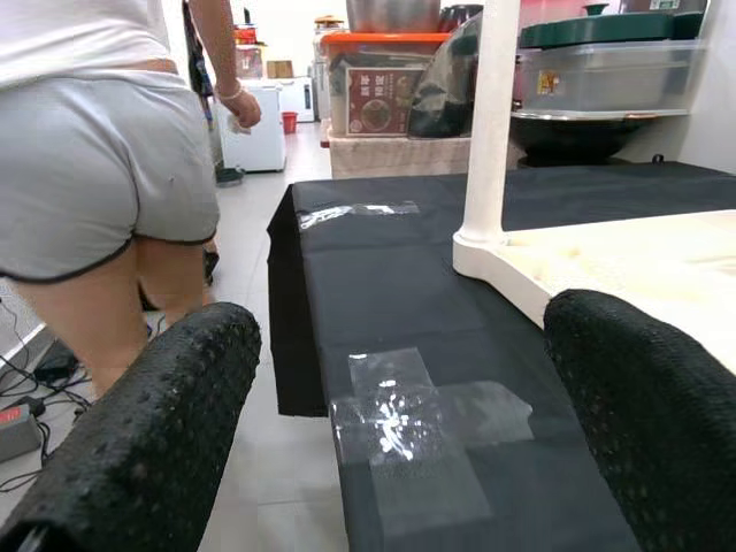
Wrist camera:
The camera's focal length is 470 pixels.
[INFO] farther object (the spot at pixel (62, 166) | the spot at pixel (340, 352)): The spot at pixel (62, 166)
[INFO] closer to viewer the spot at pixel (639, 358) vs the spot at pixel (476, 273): The spot at pixel (639, 358)
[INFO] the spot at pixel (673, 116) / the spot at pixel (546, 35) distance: 33 centimetres
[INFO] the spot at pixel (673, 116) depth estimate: 102 centimetres
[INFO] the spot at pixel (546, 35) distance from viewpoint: 101 centimetres
